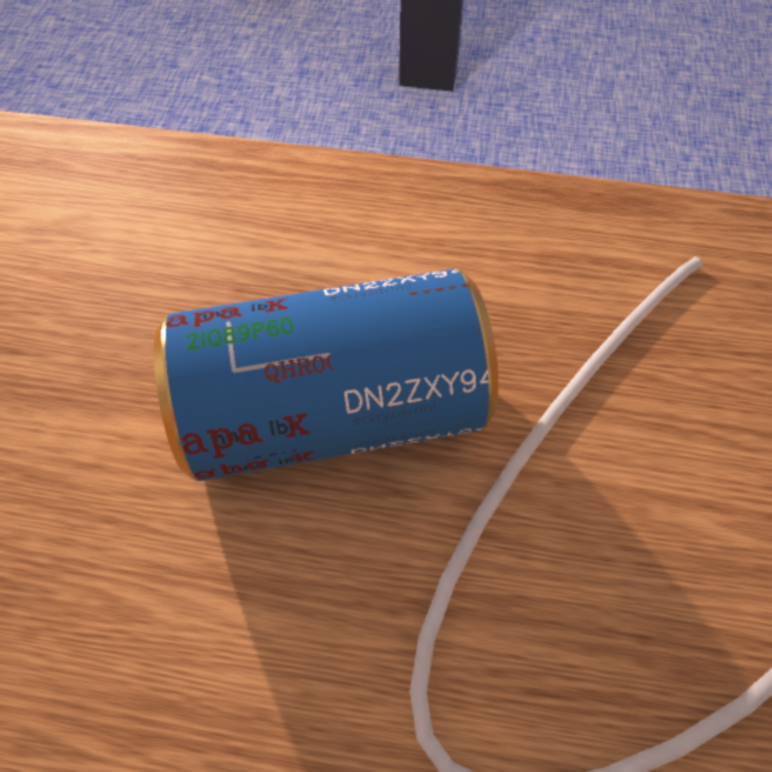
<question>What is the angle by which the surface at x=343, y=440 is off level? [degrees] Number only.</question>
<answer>85</answer>
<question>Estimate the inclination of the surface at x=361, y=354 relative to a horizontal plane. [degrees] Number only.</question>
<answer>25</answer>
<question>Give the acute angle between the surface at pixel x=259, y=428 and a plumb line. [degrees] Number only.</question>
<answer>30</answer>
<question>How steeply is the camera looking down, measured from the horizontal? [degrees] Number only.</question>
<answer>58</answer>
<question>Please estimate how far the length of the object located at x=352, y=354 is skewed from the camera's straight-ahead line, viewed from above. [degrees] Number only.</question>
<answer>79</answer>
